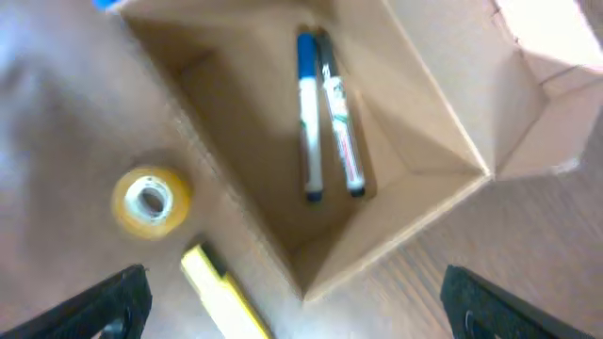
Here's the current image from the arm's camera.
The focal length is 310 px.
### How much distance separates the camera from the point at <78, 139>? Roughly is fine.
About 26 cm

### Looking from the camera, how much further away is the point at <175, 281> than the point at <440, 71>? Roughly is fine.
About 8 cm

### Estimate the camera's range to the point at <40, 253>. Roughly is fine.
About 26 cm

